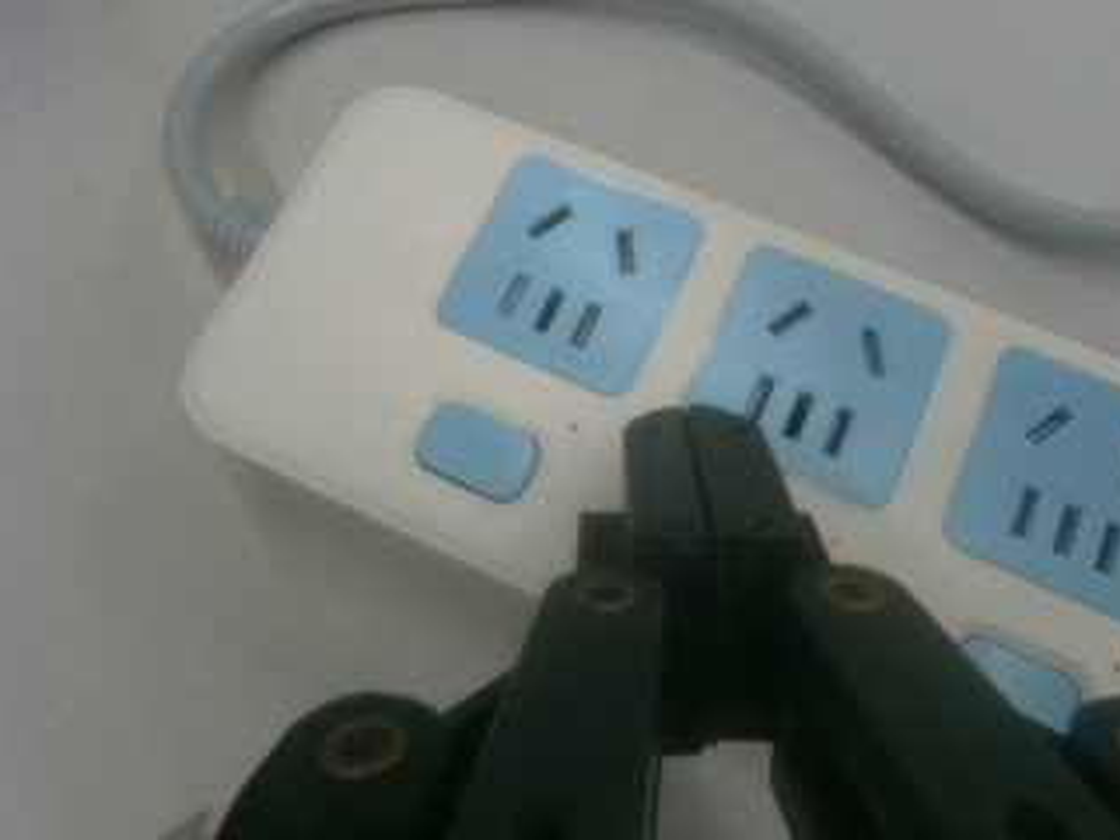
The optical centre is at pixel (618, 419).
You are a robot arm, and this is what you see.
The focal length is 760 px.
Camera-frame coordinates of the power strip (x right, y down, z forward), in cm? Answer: -1.9, -2.0, 12.2
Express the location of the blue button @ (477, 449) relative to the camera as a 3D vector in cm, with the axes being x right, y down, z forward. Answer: -2.1, 0.5, 11.5
